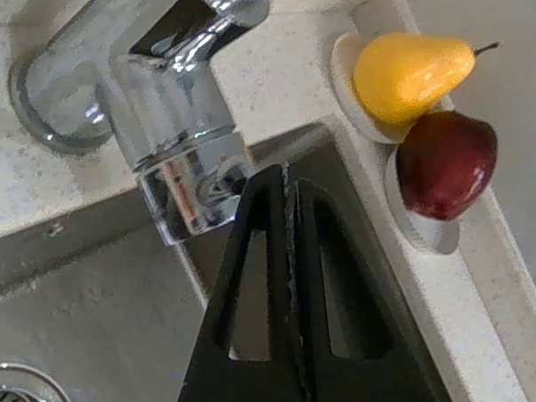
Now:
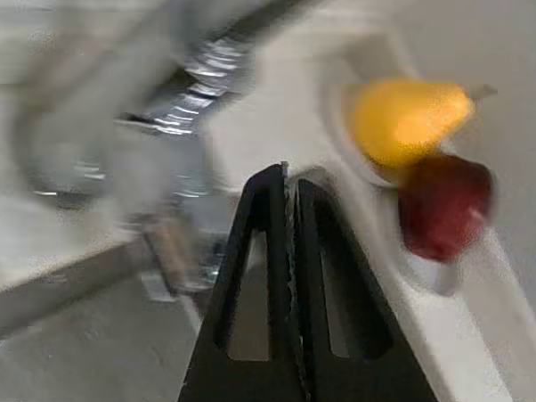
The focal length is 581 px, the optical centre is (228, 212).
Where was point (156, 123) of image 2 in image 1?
[164, 57]
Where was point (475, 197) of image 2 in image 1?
[477, 154]
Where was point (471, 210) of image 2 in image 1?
[472, 167]
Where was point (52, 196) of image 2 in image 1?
[54, 140]
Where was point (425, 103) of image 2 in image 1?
[427, 59]
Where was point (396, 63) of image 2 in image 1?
[398, 17]
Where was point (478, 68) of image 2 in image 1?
[482, 23]
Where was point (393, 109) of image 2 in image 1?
[396, 64]
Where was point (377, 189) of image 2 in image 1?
[377, 145]
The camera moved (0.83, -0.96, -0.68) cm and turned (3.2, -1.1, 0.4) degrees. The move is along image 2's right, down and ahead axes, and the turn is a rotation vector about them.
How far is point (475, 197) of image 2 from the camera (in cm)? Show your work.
Same point in image 1: (477, 154)
Lens distortion: small
Corrected for the turn = (477, 154) rotated by (-3.2, 1.1, -0.4) degrees = (489, 184)
Disparity in x = 489 - 475 = 14 px
Pixels from centre = 489 - 228 = 261 px
Depth = (focal length * move right - pixels from centre * move ahead) / disparity = (581 * 0.83 - 261 * (-0.68)) / 14 = (482.23 - (-177.48)) / 14 = 659.71 / 14 = 47.1 cm
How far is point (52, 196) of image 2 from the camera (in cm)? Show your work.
Same point in image 1: (54, 140)
Lens distortion: small
Corrected for the turn = (54, 140) rotated by (-3.2, 1.1, -0.4) degrees = (67, 174)
Disparity in y = 174 - 196 = -22 px
Pixels from centre = 174 - 212 = -38 px
Depth = (focal length * move down - pixels from centre * move ahead) / disparity = (581 * (-0.96) - (-38) * (-0.68)) / (-22) = (-557.76 - 25.84) / (-22) = -583.6 / (-22) = 26.5 cm
